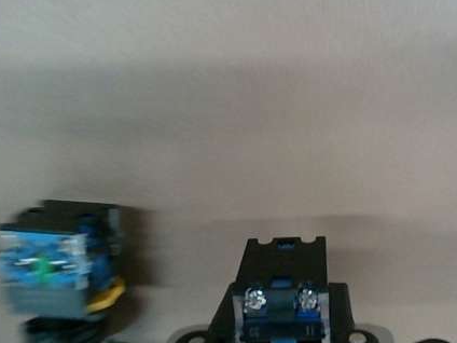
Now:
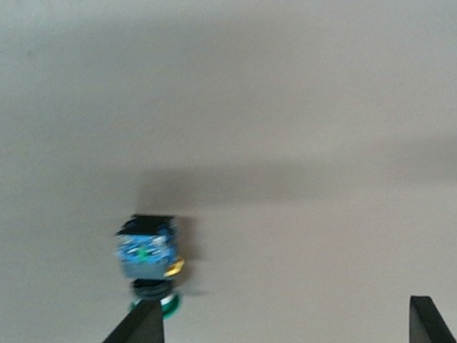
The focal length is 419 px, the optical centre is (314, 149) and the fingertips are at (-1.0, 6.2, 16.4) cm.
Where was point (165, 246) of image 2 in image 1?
[86, 257]
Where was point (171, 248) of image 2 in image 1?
[101, 261]
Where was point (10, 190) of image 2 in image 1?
out of view
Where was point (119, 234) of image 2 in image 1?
[0, 229]
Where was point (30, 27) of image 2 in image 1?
out of view
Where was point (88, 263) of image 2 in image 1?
out of view
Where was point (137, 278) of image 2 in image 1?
[36, 316]
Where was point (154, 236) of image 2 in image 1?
[66, 236]
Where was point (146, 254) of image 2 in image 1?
[49, 268]
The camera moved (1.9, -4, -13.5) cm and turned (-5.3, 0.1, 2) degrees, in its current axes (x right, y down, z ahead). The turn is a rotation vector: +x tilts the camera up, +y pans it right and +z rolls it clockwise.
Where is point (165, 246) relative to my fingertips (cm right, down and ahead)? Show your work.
Match in image 1: (86, 257)
Lens distortion: small
With the camera's turn undone = (86, 257) rotated by (5.3, -0.1, -2) degrees = (93, 224)
Shift in x = 93 - 165 = -72 px
Pixels from centre = 93 - 314 = -221 px
Depth = (focal length · move right - pixels from centre · move ahead) / shift = (419 · 1.9 - (-221) · (-13.5)) / (-72) = (796.1 - 2983.5) / (-72) = -2187.4 / (-72) = 30.4 cm
Right of the camera ≈ -10.9 cm
Down from the camera ≈ 7.1 cm
From the fingertips = (right, down, depth) - fingertips = (-10.9, 7.1, 30.4) - (-1.0, 6.2, 16.4) = (-9.9, 0.9, 14.0) cm
If I closed now, would that point be between the fingertips? no
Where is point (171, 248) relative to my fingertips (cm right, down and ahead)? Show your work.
Match in image 1: (101, 261)
Lens distortion: small
With the camera's turn undone = (101, 261) rotated by (5.3, -0.1, -2) degrees = (108, 228)
Shift in x = 108 - 171 = -63 px
Pixels from centre = 108 - 314 = -206 px
Depth = (focal length · move right - pixels from centre · move ahead) / shift = (419 · 1.9 - (-206) · (-13.5)) / (-63) = (796.1 - 2781) / (-63) = -1984.9 / (-63) = 31.5 cm
Right of the camera = (x - centre x) · depth / focal length = (171 - 314) · 31.5 / 419 = -10.8 cm
Down from the camera = (y - centre y) · depth / focal length = (248 - 149) · 31.5 / 419 = 7.4 cm
From the fingertips = (right, down, depth) - fingertips = (-10.8, 7.4, 31.5) - (-1.0, 6.2, 16.4) = (-9.8, 1.2, 15.1) cm
If I closed now, would that point be between the fingertips? no
